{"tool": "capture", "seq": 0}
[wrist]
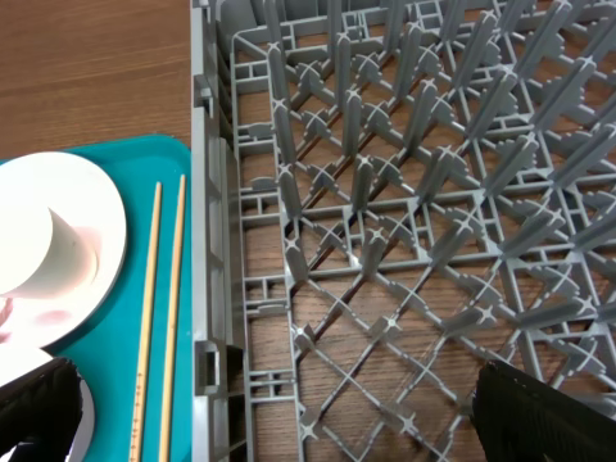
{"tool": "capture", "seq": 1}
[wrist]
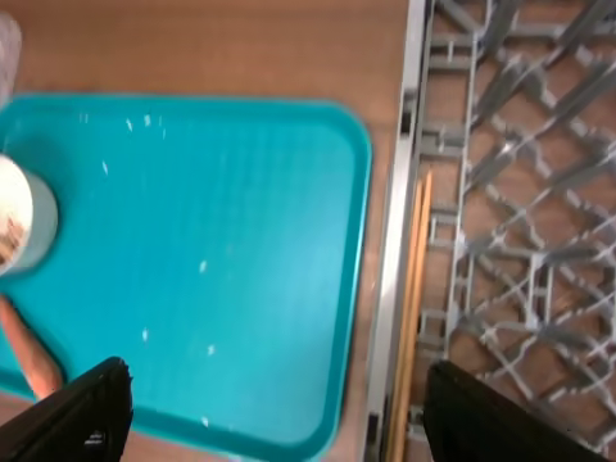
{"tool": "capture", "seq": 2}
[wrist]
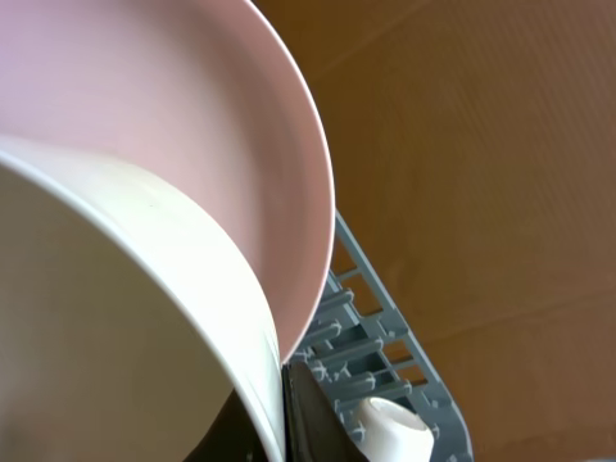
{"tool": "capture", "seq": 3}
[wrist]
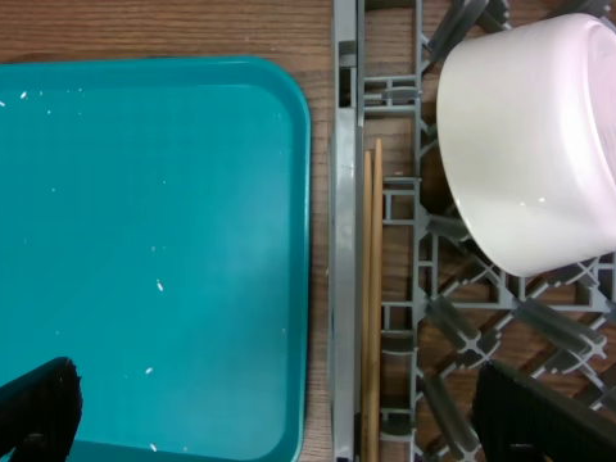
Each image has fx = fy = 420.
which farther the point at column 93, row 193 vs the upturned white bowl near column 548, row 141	The point at column 93, row 193.
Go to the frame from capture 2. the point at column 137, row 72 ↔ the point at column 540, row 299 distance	50 centimetres.
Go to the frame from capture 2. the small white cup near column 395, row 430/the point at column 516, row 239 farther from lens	The point at column 516, row 239.
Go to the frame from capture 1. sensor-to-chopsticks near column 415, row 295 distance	31 centimetres.
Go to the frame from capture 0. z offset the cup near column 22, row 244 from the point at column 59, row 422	19 centimetres.
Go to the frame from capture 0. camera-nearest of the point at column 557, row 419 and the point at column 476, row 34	The point at column 557, row 419.
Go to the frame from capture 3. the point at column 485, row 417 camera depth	9 centimetres.
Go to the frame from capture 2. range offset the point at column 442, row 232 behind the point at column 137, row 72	34 centimetres.
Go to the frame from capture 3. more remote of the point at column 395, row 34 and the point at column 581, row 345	The point at column 395, row 34.
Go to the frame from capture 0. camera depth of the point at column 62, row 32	46 centimetres.
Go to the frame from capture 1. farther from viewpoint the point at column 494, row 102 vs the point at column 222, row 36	The point at column 222, row 36.
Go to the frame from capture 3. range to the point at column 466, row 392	28 centimetres.
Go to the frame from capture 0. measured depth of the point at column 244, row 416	29 centimetres.
